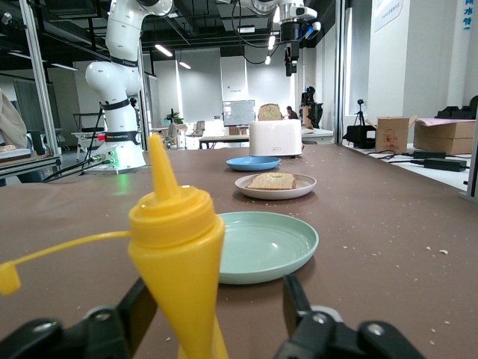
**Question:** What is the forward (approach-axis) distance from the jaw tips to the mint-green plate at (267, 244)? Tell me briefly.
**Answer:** Roughly 239 mm.

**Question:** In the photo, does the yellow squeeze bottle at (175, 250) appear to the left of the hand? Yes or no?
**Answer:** Yes

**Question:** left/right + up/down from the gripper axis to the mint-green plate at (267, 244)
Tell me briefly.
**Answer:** Move 51 mm to the right and 59 mm down.

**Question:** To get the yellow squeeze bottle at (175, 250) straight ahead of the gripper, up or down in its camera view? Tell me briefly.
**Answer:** Up, in its own frame.

